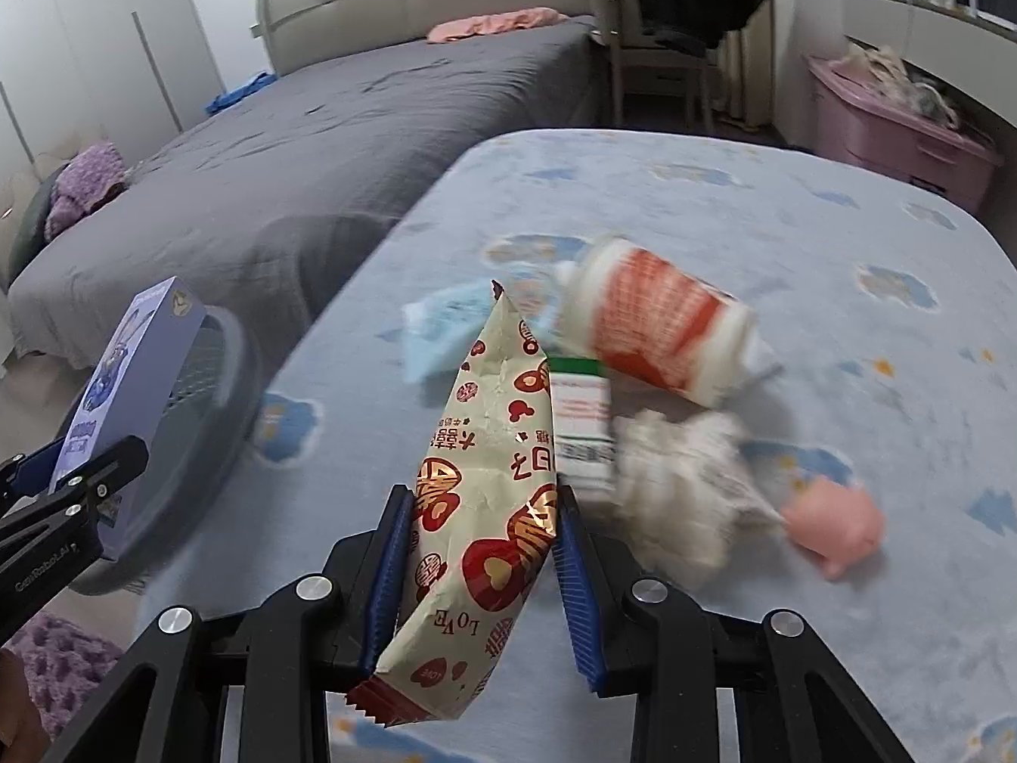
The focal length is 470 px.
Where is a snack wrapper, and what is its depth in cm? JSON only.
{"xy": [484, 526], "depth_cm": 10.2}
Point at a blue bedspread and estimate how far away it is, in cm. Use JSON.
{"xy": [866, 389], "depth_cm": 20.4}
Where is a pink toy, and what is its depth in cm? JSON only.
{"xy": [832, 519], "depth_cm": 14.2}
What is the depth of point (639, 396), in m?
0.236
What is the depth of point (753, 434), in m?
0.206
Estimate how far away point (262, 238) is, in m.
0.422
